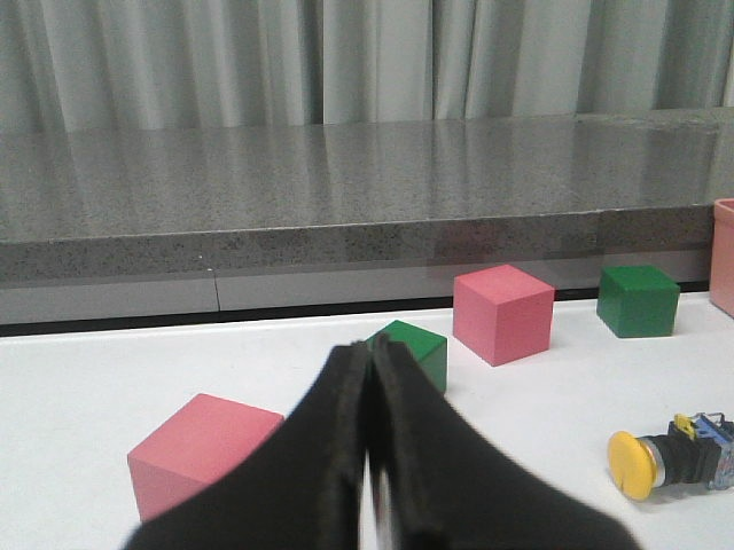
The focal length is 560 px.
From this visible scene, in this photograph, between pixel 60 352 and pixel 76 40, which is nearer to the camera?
pixel 60 352

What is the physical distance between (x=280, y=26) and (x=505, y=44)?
17.04 inches

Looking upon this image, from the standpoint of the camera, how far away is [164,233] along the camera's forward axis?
1.675 ft

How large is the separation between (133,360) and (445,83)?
80.9 centimetres

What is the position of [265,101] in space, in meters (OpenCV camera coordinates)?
(-0.200, -0.290, 1.101)

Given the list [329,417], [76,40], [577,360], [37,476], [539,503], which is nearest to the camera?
[539,503]

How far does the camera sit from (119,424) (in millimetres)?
412

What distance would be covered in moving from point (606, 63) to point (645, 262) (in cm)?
74.2

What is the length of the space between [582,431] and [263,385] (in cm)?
24.0

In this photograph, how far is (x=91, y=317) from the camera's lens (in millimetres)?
549

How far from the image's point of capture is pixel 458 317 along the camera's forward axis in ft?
1.630

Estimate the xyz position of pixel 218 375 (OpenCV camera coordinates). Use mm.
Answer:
(-123, 104, 466)

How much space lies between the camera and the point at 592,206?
544 mm

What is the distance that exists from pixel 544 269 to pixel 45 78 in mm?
969

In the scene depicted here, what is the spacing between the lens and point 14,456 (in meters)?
0.383

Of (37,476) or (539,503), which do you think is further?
(37,476)

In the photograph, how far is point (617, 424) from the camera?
1.307ft

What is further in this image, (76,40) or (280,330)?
(76,40)

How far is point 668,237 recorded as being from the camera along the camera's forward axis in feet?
1.802

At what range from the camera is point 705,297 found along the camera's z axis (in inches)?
22.40

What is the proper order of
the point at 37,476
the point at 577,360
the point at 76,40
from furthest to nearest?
the point at 76,40
the point at 577,360
the point at 37,476

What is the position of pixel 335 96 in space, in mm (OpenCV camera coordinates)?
(-62, -293, 1081)

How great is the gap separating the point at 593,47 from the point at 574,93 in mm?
99
